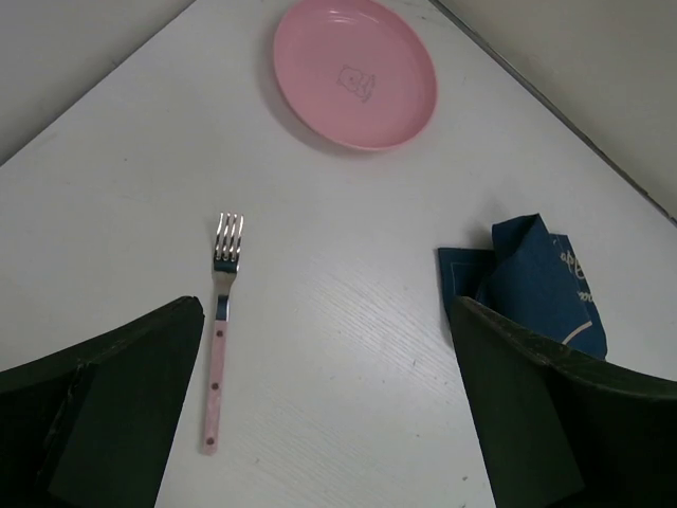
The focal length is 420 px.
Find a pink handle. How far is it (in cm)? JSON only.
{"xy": [209, 443], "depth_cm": 35.9}
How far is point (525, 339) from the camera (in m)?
0.10
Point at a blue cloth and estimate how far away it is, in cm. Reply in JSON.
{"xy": [530, 279], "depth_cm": 43.5}
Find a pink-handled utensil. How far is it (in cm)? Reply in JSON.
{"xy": [229, 232], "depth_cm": 40.2}
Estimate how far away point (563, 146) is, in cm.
58.6
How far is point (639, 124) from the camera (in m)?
0.56
